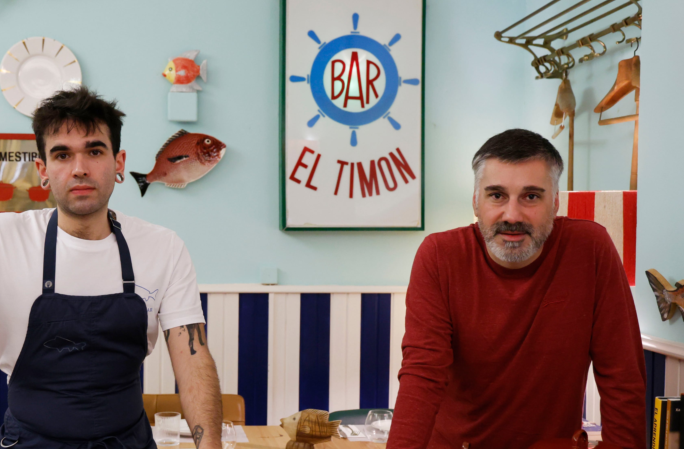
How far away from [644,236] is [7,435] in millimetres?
1944

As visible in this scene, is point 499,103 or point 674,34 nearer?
point 674,34

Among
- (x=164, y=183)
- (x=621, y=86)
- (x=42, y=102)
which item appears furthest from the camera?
(x=164, y=183)

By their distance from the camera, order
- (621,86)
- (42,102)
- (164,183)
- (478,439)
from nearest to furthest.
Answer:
(478,439), (42,102), (621,86), (164,183)

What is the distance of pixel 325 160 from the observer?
3709 millimetres

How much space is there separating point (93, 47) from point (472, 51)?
1.92 meters

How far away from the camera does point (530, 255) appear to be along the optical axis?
5.46 ft

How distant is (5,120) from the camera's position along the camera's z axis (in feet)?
11.4

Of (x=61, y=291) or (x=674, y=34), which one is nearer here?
(x=61, y=291)

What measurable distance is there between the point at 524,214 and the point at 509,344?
1.02 feet

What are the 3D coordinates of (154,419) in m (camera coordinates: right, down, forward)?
(-0.75, 0.78, 2.89)

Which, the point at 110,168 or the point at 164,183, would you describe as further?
the point at 164,183

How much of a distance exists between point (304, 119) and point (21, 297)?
217 centimetres

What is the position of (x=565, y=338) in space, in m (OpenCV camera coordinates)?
(0.50, 0.26, 1.69)

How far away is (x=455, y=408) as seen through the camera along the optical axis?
1.78 meters

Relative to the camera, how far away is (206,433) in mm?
1684

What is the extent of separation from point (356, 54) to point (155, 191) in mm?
1213

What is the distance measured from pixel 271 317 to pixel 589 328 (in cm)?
217

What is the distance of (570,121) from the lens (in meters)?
3.30

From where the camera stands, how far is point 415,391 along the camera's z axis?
1589 mm

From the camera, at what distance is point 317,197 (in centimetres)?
370

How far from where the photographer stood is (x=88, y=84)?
3.53 metres

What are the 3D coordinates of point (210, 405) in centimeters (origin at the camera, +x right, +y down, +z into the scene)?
(-32, 44, 176)
